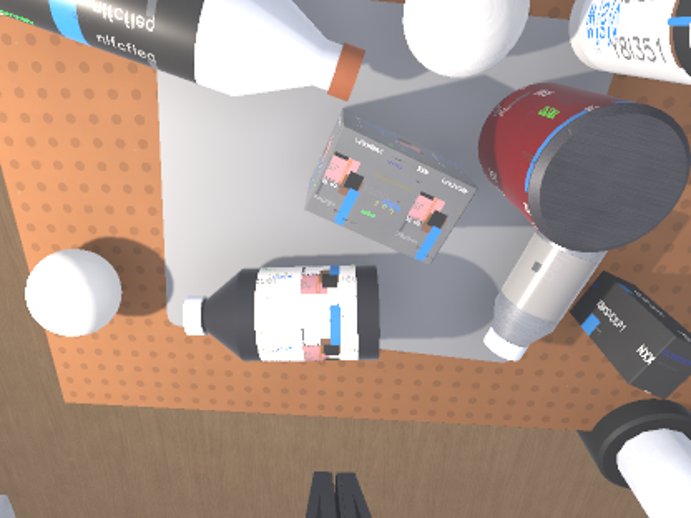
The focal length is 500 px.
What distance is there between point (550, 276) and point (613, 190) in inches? 4.1 inches
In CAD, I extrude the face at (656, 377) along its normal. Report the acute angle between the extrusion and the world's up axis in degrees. 0°
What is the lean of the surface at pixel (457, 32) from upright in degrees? 66°
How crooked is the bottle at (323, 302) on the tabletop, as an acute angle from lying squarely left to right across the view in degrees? 2°
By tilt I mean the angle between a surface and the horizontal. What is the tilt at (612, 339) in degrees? 90°
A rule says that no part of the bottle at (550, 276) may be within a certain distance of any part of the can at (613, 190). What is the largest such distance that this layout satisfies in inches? 0.4 inches
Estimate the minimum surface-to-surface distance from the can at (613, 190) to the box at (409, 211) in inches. 0.6 inches
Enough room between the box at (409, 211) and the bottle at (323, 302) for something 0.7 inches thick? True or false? true
